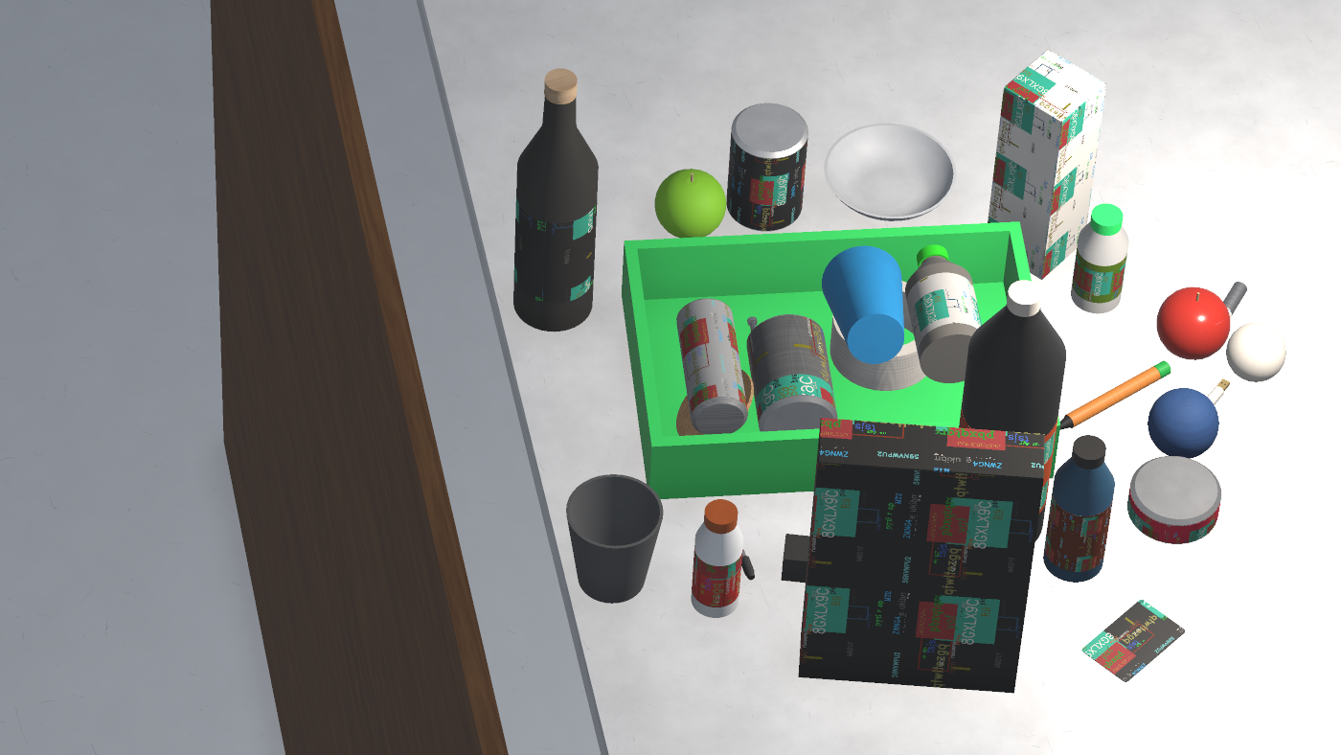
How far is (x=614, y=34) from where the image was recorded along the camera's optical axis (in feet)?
18.14

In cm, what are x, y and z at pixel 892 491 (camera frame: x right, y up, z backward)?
(19.2, -9.8, -478.6)

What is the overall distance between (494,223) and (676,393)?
0.28m

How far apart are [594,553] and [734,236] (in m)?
0.42

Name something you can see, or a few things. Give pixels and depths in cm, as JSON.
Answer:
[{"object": "box", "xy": [1047, 157], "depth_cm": 520.9}, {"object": "can", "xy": [1174, 499], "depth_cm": 509.9}]

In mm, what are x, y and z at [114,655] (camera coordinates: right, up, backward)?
(-619, -310, -6146)

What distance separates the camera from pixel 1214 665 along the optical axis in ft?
16.45

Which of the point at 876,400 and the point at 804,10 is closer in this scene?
the point at 876,400

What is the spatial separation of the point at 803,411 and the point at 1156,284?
421 mm

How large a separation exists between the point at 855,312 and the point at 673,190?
0.29 metres

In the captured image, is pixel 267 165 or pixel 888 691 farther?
pixel 267 165

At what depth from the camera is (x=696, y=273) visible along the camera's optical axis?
5.26m

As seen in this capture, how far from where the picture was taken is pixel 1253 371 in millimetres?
5214

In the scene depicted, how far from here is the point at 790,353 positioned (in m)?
5.14

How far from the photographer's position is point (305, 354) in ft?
17.39

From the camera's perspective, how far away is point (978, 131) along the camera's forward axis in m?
5.46

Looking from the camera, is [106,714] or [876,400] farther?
[106,714]

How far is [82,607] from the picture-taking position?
243.72 inches
